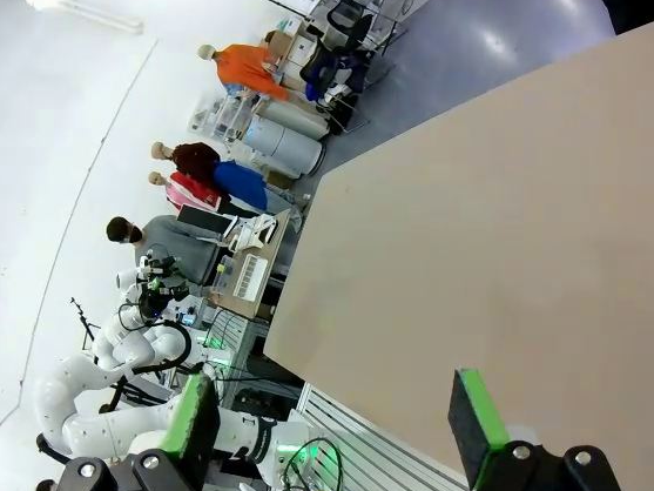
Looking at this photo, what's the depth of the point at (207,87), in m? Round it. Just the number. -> 4.42
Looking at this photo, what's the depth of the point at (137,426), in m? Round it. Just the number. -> 0.87
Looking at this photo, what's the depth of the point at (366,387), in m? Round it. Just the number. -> 0.70
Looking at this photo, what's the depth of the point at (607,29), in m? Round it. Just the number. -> 1.47
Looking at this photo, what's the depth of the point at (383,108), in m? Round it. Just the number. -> 3.48
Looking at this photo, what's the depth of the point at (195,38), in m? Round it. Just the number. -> 4.24
